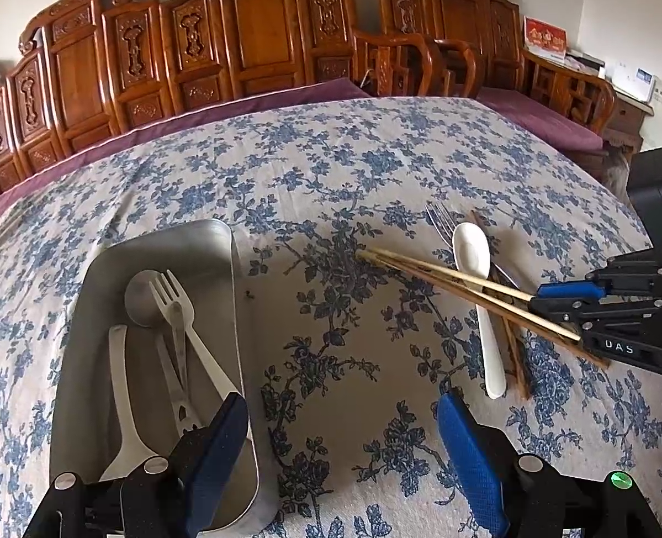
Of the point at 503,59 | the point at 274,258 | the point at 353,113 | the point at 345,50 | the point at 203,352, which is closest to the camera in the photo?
the point at 203,352

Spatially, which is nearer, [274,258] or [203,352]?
[203,352]

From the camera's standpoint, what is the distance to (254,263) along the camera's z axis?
0.287 m

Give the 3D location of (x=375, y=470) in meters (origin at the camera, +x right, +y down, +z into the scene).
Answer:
(0.024, 0.111, 0.163)

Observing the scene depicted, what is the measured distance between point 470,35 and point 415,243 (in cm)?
140.4

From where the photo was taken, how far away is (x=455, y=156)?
432 millimetres

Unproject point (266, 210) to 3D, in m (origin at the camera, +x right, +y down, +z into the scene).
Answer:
(-0.066, -0.061, 0.343)

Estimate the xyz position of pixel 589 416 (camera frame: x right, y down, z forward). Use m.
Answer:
(0.181, 0.097, 0.169)

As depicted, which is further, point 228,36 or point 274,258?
point 228,36

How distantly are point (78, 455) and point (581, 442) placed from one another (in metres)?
0.317

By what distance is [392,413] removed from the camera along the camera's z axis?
18.7 cm

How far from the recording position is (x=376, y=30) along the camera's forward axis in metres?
1.089

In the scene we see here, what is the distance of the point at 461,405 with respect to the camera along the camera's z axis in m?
0.099

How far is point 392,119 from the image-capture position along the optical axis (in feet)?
1.767

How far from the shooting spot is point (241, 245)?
0.996 ft

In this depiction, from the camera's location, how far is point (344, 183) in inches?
14.74

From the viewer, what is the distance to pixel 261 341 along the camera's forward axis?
0.229 m

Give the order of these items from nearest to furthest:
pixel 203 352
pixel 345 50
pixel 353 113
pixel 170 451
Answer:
pixel 170 451 < pixel 203 352 < pixel 353 113 < pixel 345 50

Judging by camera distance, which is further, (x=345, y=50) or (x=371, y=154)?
(x=345, y=50)

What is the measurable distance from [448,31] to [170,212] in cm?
137.6

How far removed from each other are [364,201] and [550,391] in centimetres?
25.0

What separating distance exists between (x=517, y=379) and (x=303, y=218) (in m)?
0.237

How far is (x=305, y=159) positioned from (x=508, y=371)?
344 millimetres
